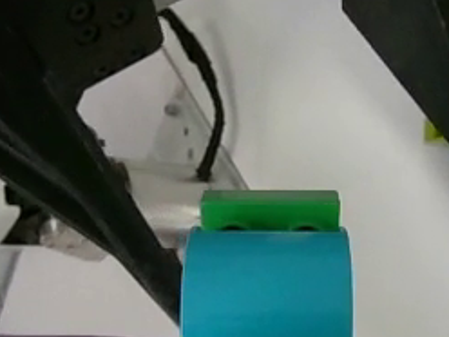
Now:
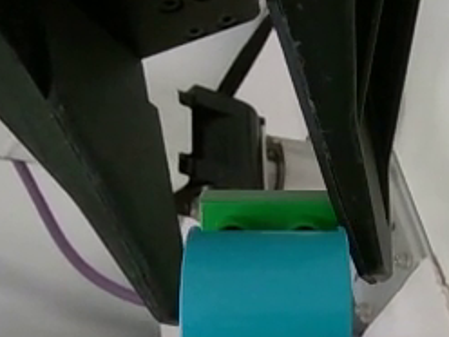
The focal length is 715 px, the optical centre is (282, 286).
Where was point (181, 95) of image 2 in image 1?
hidden
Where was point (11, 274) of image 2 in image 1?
out of view
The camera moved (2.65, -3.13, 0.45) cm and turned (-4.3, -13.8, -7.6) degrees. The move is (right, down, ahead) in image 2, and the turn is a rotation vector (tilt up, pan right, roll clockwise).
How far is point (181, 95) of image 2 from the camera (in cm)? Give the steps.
In image 1: hidden, so can't triangulate
Depth by eye: about 45.6 cm
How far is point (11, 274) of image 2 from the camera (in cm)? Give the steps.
In image 1: out of view, so can't triangulate
Depth by eye: about 116.5 cm
